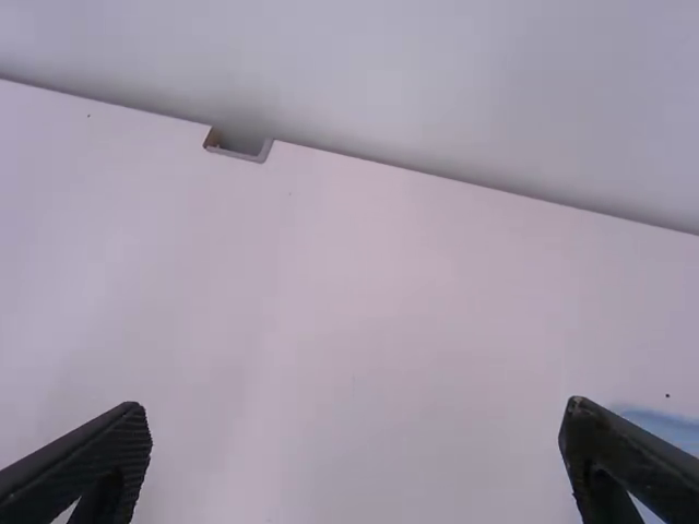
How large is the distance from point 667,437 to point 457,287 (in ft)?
0.62

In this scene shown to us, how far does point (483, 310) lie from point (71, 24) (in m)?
0.46

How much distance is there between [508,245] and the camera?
0.39 m

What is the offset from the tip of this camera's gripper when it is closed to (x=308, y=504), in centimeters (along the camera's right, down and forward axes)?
(-3.0, 12.9, 19.9)

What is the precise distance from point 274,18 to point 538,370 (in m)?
0.35

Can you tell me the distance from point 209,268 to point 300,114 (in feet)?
0.58

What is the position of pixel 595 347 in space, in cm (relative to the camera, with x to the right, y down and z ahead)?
(20.3, 6.7, 35.2)

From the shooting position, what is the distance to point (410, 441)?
31.4cm

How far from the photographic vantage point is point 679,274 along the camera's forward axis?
38.6cm

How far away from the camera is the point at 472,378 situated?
0.34m

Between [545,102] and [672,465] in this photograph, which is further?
[545,102]

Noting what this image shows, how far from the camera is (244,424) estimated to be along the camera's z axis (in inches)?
12.36

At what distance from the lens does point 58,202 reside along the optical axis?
0.39 m

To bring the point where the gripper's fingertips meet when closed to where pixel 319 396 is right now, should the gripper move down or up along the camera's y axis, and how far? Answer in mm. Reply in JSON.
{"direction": "down", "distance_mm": 64}

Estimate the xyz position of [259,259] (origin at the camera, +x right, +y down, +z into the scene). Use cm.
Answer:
(-7.9, -0.7, 37.2)

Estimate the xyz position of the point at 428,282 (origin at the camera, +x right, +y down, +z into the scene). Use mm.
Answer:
(67, 13, 370)

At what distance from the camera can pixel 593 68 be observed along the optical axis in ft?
1.02

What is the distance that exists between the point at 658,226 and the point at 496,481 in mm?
314

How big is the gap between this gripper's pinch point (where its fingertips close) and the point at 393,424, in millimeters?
241

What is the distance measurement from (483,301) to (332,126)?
223mm

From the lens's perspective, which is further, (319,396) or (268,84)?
(268,84)

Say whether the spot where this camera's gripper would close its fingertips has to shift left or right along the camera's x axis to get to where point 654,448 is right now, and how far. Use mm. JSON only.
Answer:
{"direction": "right", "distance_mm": 48}

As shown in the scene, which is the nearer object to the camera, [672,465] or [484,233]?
[672,465]

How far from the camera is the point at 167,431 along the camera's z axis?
30.9 cm

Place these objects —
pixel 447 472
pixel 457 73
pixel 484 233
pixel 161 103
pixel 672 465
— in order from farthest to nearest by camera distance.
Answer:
1. pixel 161 103
2. pixel 484 233
3. pixel 457 73
4. pixel 447 472
5. pixel 672 465

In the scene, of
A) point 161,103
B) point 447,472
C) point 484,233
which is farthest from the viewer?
point 161,103

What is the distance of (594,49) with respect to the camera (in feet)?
0.98
